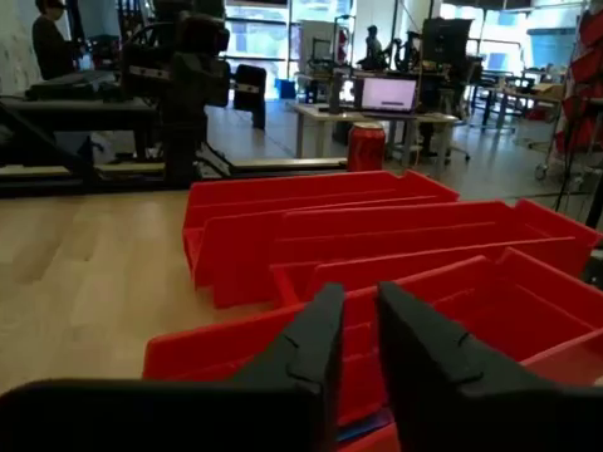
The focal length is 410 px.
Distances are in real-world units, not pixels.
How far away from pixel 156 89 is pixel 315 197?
25.3 centimetres

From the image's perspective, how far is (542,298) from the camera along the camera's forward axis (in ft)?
0.965

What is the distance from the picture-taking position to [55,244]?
514 mm

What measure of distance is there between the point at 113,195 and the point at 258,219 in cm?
41.5

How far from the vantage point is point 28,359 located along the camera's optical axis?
331mm

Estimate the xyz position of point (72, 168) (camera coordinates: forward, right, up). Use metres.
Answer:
(0.676, -0.374, 0.093)

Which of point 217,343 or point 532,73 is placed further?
point 532,73

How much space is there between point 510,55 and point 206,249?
505.7cm

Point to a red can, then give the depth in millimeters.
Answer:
(366,143), 702 millimeters

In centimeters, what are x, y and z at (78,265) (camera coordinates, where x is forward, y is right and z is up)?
(46.8, -25.2, -4.5)

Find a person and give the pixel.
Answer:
[48,45]

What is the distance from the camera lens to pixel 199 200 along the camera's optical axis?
17.46 inches

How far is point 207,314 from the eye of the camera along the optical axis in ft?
1.299

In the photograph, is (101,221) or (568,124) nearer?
(101,221)

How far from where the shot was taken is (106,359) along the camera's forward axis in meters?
0.335

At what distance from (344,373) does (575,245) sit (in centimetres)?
24.4

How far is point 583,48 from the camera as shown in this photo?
10.925ft

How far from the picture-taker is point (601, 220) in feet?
8.894

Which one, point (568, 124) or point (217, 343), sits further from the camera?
point (568, 124)
